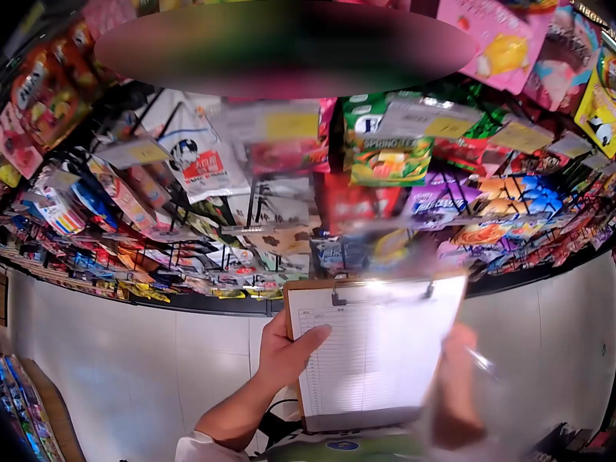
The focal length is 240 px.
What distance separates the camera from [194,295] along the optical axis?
135.9 centimetres

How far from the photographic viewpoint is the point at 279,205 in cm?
42.0

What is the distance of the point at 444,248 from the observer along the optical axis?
63.7 centimetres

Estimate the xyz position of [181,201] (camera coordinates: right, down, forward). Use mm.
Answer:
(-284, -65, 474)

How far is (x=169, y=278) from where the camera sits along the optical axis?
106.3 cm

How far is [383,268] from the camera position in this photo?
91.8cm

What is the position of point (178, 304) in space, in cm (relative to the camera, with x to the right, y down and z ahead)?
(-90.4, 50.8, 142.1)

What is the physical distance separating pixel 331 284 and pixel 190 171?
0.252 metres

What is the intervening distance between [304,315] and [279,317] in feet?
0.107

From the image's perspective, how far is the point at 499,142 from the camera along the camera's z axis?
0.164 meters

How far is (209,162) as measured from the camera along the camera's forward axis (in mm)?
303

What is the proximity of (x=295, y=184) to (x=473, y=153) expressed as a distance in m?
0.322

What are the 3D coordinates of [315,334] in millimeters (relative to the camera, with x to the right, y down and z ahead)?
(8, 120, 256)

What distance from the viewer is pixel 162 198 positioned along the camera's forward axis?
352 mm

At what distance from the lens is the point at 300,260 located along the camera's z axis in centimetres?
65.9

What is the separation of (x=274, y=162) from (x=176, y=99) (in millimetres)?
160
